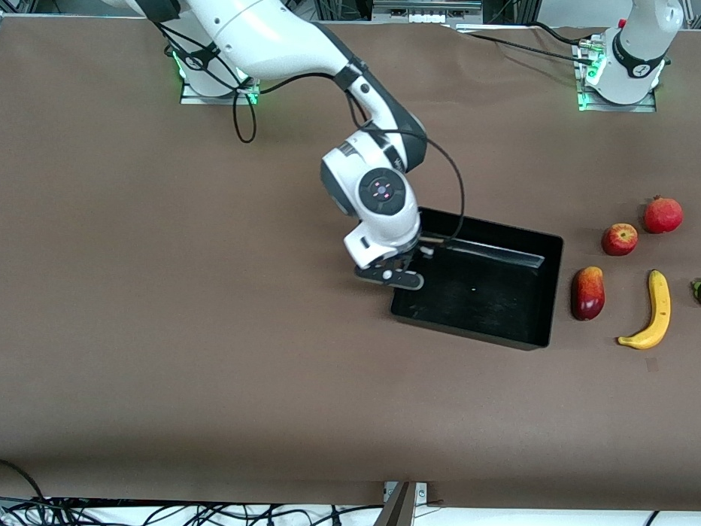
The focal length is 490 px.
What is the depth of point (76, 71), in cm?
128.9
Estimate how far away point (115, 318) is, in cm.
107.5
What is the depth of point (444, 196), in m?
1.173
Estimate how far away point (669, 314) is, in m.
1.039
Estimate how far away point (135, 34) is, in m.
1.321
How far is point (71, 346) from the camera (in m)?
1.054
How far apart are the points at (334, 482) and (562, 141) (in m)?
0.941
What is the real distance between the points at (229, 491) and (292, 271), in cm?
46.5
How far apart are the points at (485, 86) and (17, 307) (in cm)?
121.0
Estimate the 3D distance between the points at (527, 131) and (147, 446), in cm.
111.0
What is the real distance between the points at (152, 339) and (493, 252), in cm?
77.2
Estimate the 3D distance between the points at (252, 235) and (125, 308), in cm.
31.4
